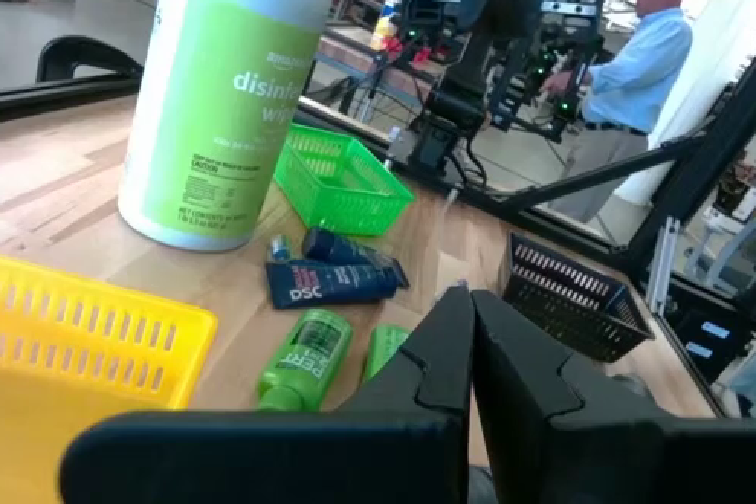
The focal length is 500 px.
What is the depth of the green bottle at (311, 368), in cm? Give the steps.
Real span ≈ 3.7 cm
Edge pixels: (278, 352), (332, 379)
Apparent span = √((332 − 278)² + (379 − 352)²) = 60 px
Distance = focal length × real span ÷ apparent span = 500 × 3.7 ÷ 60 = 30.8 cm
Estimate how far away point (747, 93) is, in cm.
67.3
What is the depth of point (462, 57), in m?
0.702
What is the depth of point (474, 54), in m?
0.697
